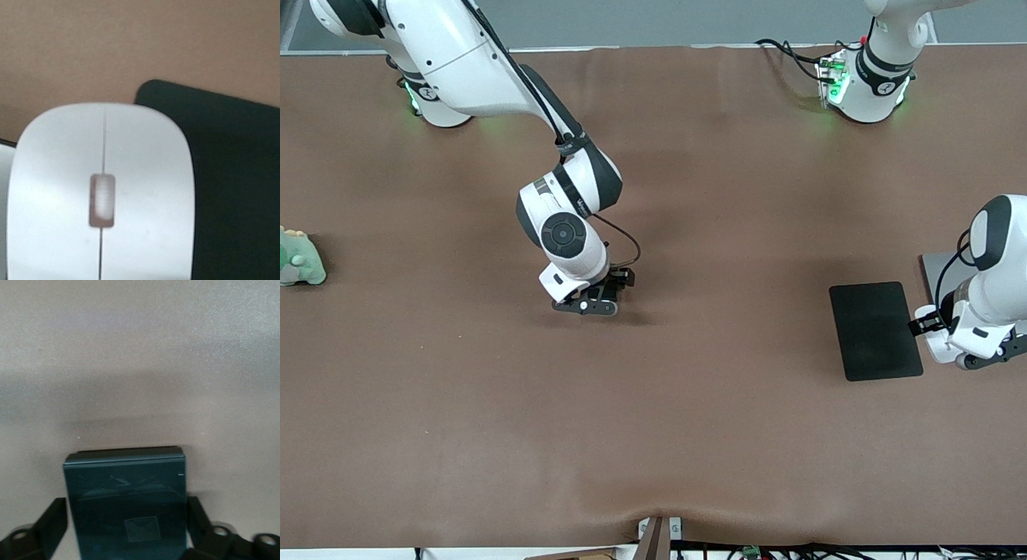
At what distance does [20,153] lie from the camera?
0.411 feet

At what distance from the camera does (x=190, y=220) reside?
0.422 feet

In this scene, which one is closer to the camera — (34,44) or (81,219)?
(81,219)

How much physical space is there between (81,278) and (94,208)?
0.077 ft

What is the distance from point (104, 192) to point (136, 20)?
131mm

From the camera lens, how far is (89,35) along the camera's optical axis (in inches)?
9.04

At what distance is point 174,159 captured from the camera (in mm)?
128

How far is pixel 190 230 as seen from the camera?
129 millimetres

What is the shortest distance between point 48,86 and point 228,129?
4.11 inches

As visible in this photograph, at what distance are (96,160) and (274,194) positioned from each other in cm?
14.3

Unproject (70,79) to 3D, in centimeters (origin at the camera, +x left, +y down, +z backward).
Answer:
(3.9, -3.4, -23.3)

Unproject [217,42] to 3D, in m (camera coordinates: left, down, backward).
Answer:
(-0.042, -0.053, -0.227)

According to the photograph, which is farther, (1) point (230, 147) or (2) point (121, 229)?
(1) point (230, 147)

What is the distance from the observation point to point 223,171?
0.767 feet

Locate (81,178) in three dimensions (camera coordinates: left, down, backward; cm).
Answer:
(1.8, 1.2, -12.5)

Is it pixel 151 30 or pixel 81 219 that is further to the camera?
pixel 151 30

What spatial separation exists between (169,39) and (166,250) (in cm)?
13.4

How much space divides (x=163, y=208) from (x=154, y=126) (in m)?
0.026

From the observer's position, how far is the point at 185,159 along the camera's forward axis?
5.10 inches

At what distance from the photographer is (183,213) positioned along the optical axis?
0.420ft

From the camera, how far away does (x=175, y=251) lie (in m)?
0.128
